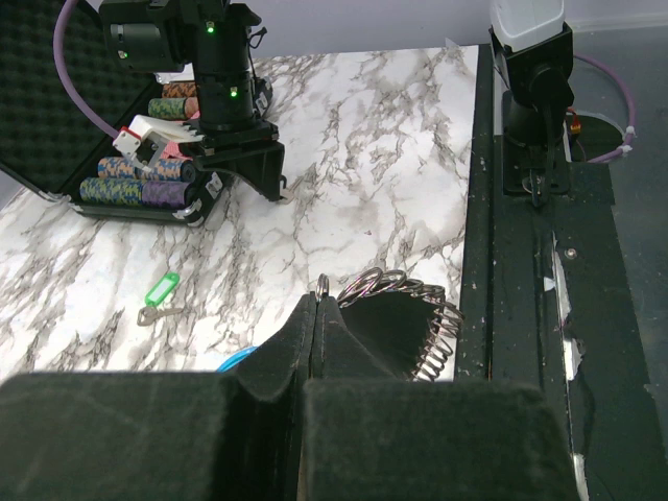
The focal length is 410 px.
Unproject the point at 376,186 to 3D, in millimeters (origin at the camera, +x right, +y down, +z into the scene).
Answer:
(50, -88, 521)

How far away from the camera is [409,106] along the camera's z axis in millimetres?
607

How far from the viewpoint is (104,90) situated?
0.65 m

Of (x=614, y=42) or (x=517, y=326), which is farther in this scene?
(x=614, y=42)

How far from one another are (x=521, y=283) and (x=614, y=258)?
0.09m

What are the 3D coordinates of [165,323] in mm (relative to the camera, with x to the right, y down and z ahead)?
(-192, 75, 455)

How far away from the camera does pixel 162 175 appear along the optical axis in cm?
55.0

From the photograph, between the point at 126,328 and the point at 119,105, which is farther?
the point at 119,105

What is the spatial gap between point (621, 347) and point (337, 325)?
34.6cm

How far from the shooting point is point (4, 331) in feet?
1.61

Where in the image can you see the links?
(448, 316)

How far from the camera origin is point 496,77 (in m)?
0.61

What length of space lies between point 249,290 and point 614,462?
0.36 meters

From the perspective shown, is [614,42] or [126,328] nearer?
[126,328]

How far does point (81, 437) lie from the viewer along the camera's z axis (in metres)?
0.03

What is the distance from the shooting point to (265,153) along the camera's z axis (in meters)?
0.46

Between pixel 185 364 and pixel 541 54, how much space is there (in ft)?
1.55

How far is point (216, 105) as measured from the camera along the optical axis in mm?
406
